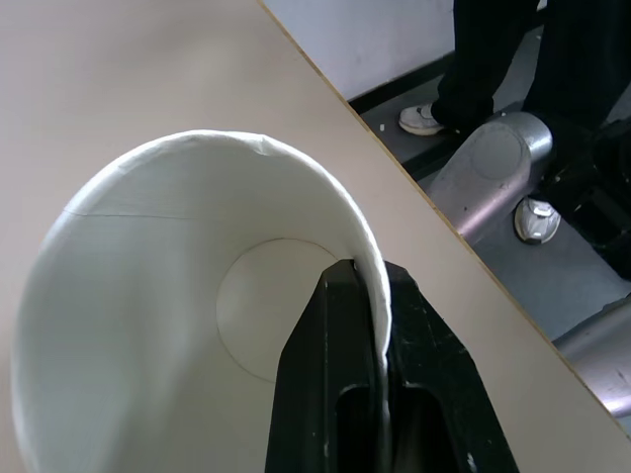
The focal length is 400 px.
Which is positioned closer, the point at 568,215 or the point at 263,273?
the point at 263,273

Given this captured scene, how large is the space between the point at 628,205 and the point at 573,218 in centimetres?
3.8

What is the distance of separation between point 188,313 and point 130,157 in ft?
0.220

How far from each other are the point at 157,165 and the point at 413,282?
5.0 cm

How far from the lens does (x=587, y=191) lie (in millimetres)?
306

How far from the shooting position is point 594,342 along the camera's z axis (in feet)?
1.002

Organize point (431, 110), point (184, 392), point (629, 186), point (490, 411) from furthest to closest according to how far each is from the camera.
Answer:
point (431, 110) → point (629, 186) → point (184, 392) → point (490, 411)

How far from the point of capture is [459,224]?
15.22 inches

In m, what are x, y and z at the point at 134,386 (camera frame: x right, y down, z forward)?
(-0.044, 0.036, 0.095)

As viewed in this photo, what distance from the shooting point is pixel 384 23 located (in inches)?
37.92

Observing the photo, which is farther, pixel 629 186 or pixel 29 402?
pixel 629 186

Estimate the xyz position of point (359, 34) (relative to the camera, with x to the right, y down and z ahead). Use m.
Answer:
(0.105, -0.484, 0.953)

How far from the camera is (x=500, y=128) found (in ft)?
1.157

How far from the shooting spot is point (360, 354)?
2.40 inches

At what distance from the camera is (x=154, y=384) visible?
0.333 feet

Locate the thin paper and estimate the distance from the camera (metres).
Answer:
[193,300], 0.125 metres

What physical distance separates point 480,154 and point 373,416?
0.351 metres

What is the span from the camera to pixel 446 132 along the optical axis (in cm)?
114.8
